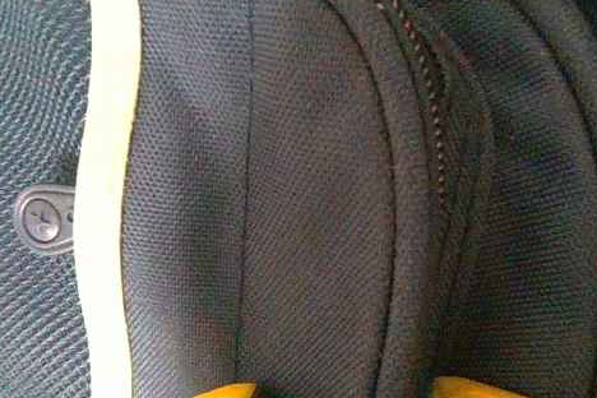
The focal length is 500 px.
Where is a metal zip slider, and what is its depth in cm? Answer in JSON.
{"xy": [44, 207], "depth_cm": 11.0}
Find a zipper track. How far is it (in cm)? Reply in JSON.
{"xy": [420, 49], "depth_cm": 8.2}
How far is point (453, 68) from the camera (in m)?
0.086
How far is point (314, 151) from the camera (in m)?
0.083
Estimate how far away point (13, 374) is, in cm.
11.4
